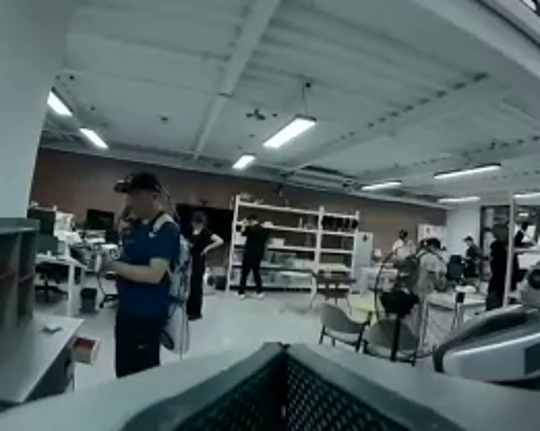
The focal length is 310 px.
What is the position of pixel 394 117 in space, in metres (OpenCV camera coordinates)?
(1.414, -1.109, 3.287)

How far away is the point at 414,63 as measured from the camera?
7.200 feet

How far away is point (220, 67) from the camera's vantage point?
2699 millimetres

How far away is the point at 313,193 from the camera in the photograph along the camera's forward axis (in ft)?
15.55

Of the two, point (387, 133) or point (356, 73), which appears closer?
point (356, 73)

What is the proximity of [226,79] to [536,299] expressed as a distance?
2.75 metres

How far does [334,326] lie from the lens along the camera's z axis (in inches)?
108.76

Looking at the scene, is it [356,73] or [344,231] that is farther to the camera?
[344,231]

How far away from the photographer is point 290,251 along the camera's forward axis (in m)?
4.92

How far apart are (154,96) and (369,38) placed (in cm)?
261.9

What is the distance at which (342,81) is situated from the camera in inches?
106.68

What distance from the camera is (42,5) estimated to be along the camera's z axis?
1289mm

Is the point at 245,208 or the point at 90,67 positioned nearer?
the point at 90,67

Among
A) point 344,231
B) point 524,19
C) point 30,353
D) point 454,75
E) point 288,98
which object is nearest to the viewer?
point 30,353

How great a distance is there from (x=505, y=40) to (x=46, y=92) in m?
2.99

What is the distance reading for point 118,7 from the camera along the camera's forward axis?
186.2 centimetres

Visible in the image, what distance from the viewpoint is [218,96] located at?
9.673 feet

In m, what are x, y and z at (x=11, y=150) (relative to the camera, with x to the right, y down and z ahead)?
(-1.438, -0.338, 1.422)

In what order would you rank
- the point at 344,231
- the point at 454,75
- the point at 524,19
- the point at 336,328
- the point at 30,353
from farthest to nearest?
the point at 344,231
the point at 336,328
the point at 454,75
the point at 524,19
the point at 30,353

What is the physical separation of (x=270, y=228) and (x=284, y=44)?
307.9 centimetres

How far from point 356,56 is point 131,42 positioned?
6.340 ft

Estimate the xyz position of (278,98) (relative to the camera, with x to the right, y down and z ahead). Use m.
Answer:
(0.089, -1.284, 3.268)

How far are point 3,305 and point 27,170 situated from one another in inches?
32.75
